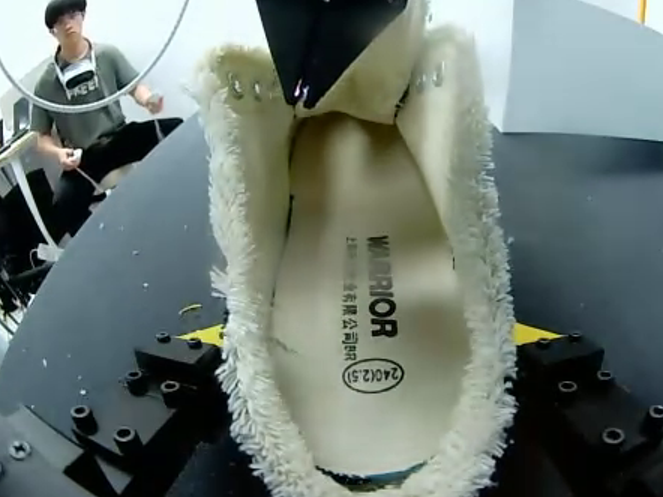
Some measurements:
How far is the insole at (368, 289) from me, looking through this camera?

0.110 metres

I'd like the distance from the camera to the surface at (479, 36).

0.246 metres

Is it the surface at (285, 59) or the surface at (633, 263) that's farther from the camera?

the surface at (633, 263)

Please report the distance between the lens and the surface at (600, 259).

0.124 metres

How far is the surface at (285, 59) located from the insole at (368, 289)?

0.079 metres

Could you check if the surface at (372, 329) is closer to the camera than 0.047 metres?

no

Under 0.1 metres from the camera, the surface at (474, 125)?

yes

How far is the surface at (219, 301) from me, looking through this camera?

0.141 metres

